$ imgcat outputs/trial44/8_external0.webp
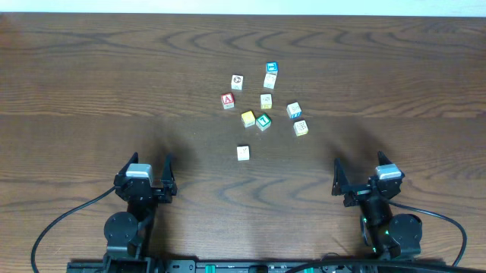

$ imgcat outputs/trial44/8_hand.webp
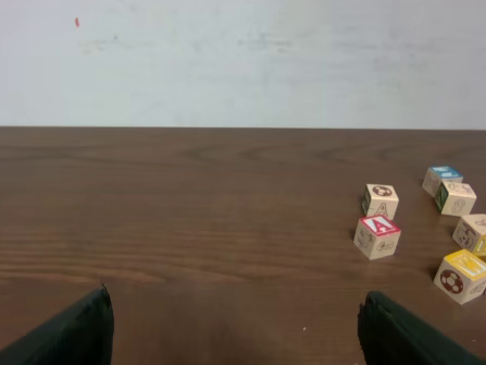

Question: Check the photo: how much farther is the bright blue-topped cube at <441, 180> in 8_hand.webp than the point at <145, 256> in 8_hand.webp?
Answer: approximately 80 mm

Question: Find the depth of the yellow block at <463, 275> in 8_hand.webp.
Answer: approximately 295 mm

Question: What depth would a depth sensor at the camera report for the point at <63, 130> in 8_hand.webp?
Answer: approximately 578 mm

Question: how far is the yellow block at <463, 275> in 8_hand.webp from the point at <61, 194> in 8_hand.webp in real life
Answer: approximately 430 mm

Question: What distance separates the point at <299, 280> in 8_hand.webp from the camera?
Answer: approximately 321 mm

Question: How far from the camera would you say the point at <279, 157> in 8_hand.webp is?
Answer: approximately 520 mm

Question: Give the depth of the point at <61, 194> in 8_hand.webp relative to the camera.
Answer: approximately 424 mm

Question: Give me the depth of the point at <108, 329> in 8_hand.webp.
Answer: approximately 96 mm

